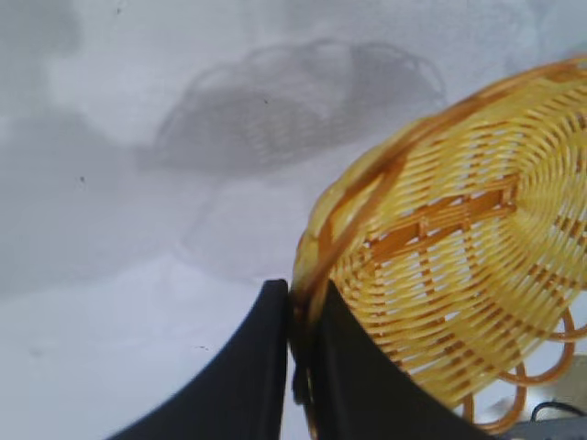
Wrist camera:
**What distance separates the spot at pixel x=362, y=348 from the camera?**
8.8 centimeters

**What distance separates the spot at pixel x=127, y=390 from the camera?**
25.3 centimeters

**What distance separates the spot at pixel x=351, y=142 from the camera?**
26.9 centimeters

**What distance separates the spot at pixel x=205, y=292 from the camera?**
25.8 centimeters

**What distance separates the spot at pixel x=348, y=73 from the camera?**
25.7 centimeters

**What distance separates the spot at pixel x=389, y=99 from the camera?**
27.1 centimeters

